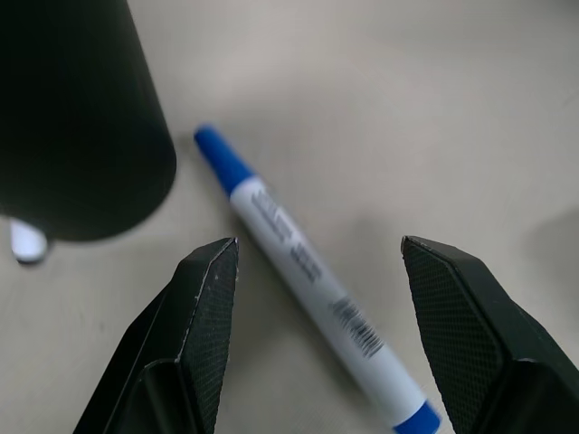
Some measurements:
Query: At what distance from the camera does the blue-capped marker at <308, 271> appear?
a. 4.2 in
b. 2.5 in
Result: a.
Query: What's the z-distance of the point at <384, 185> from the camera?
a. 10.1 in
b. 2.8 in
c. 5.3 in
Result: c.
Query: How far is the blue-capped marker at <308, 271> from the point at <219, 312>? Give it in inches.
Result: 1.3 in
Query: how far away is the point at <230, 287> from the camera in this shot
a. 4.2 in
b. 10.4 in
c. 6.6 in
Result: a.
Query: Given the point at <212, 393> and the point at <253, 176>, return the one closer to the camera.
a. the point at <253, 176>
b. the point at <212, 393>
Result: b.
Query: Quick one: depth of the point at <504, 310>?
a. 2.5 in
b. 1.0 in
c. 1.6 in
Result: a.
